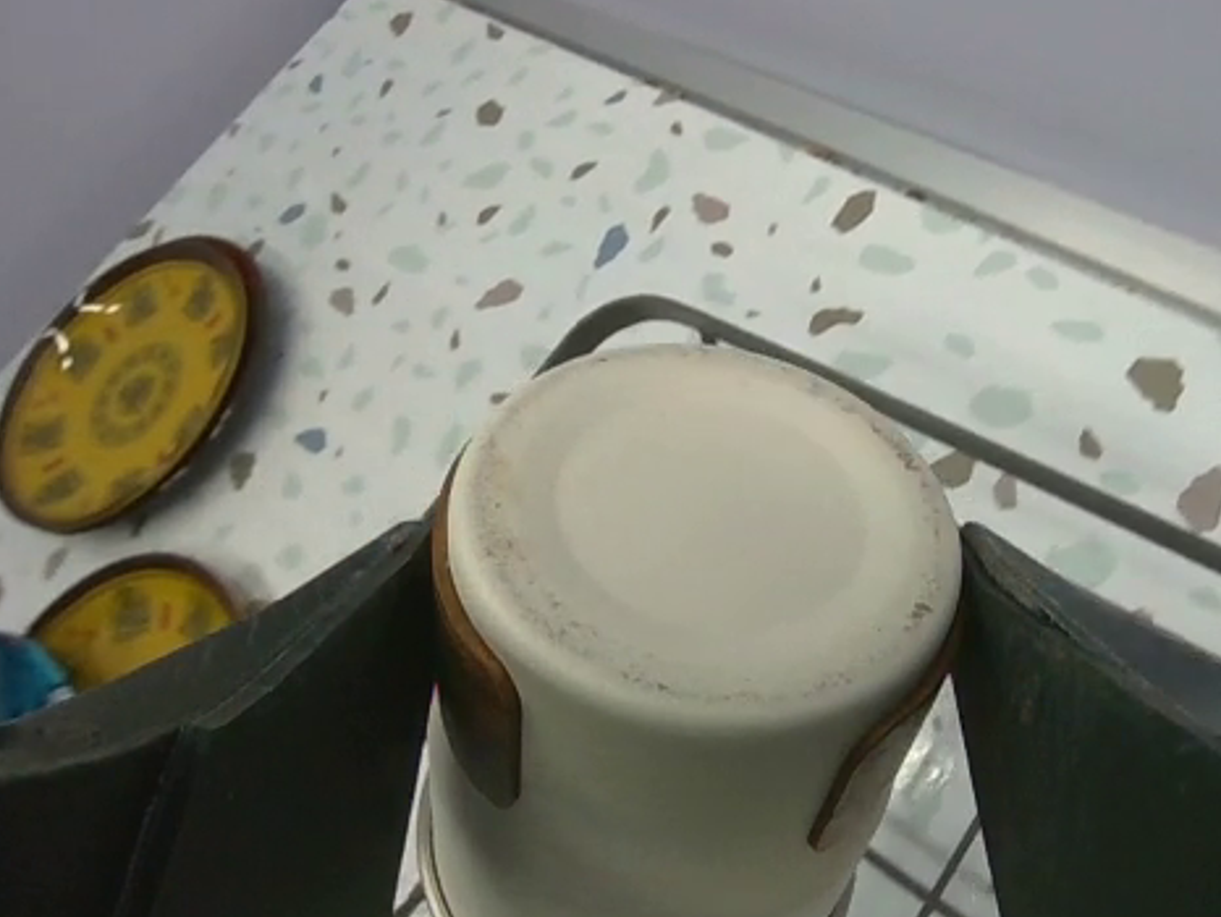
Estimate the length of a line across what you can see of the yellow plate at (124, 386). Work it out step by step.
True size ≈ 15.6 cm
Opposite edges: (18, 514), (238, 250)
Size in the image = √((238 − 18)² + (514 − 250)²) = 344 px
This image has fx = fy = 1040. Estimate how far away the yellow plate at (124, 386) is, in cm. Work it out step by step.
Distance = focal length × true size ÷ size in the image = 1040 × 15.6 ÷ 344 = 47.2 cm
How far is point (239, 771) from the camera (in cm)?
8.3
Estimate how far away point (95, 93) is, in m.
0.561
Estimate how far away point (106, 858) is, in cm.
6.5
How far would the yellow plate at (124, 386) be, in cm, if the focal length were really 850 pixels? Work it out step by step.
Distance = focal length × true size ÷ size in the image = 850 × 15.6 ÷ 344 = 38.5 cm
